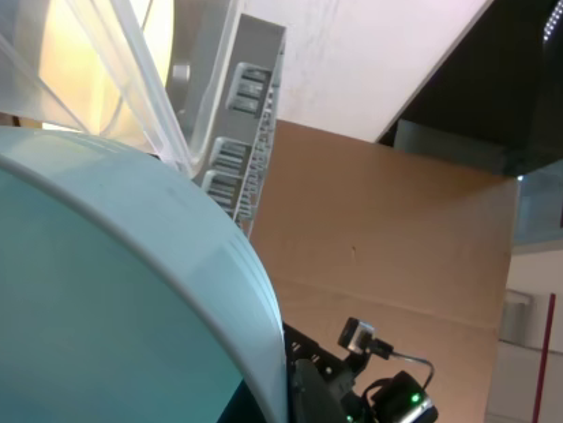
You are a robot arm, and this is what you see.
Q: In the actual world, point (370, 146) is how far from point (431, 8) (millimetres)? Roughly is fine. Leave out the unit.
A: 533
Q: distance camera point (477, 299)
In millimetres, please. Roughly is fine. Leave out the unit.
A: 1138
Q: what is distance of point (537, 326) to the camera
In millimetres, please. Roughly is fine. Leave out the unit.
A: 2793
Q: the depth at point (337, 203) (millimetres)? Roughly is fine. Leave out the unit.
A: 1158
